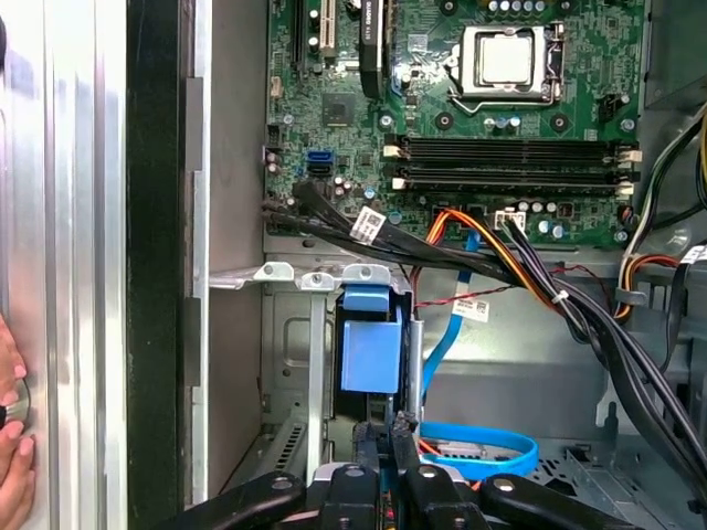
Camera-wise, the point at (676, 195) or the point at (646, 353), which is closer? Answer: The point at (646, 353).
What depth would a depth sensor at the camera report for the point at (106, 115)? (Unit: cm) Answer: 32.6 cm.
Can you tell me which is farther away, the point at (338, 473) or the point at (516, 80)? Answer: The point at (516, 80).
